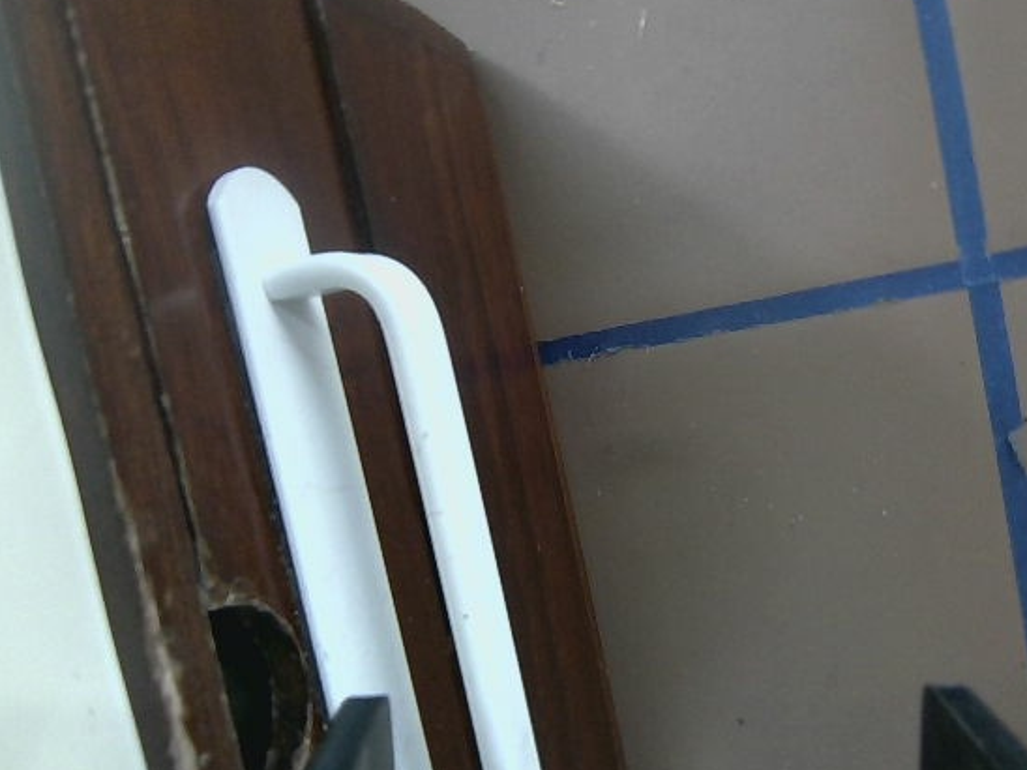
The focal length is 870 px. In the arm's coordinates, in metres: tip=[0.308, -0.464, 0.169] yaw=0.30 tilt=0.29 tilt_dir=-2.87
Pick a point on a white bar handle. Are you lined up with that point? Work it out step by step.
White bar handle: pixel (248, 195)
Spot straight below the gripper: (750, 511)
Gap right in the picture ~ -0.083 m
Gap up in the picture ~ 0.099 m
Picture right, in the arm's axes = (cos(yaw), sin(yaw)) = (cos(0.30), sin(0.30)) = (0.955, 0.296)
Picture up, in the arm's axes = (-sin(yaw), cos(yaw)) = (-0.296, 0.955)
Move = gap right * picture right + gap up * picture up = -0.083 * (0.955, 0.296) + 0.099 * (-0.296, 0.955) = (-0.109, 0.070) m
New position = tip + move = (0.308, -0.464) + (-0.109, 0.070) = (0.199, -0.394) m
Distance to move = sqrt((-0.109)**2 + 0.070**2) = 0.130 m
Lined up (within 0.02 m)? 0.130 >= 0.02, so no
